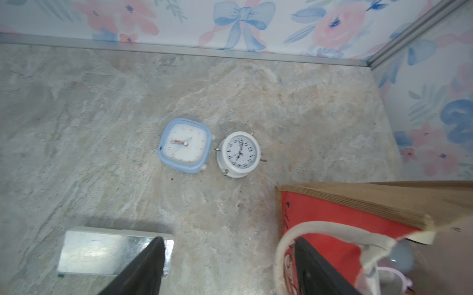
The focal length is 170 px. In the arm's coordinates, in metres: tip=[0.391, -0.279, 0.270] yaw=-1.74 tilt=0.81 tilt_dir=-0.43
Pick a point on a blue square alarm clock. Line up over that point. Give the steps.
Blue square alarm clock: at (184, 148)
Going straight down, the gripper lands at: (200, 216)
Error right in the image ≈ -0.038 m
Error up in the image ≈ 0.117 m
Image right, in the arm's axes = (cos(yaw), sin(yaw)) = (cos(-1.74), sin(-1.74)) = (-0.168, -0.986)
Image up, in the arm's axes = (-sin(yaw), cos(yaw)) = (0.986, -0.168)
Move = error right × image right + error up × image up = -0.038 × (-0.168, -0.986) + 0.117 × (0.986, -0.168) = (0.122, 0.018) m
New position = tip + move = (0.391, -0.279) + (0.122, 0.018) = (0.513, -0.261) m
Distance to move = √(0.122² + 0.018²) = 0.123 m
Lined up already (within 0.02 m)? 0.123 ≥ 0.02, so no
